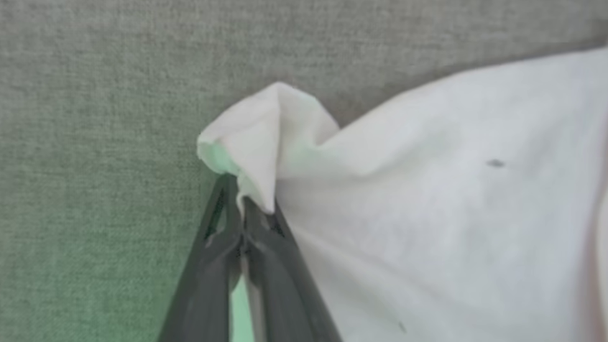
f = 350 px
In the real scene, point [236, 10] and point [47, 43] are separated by 0.05m, point to point.
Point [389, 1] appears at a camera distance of 0.09m.
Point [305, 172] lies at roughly 0.09m from the camera.
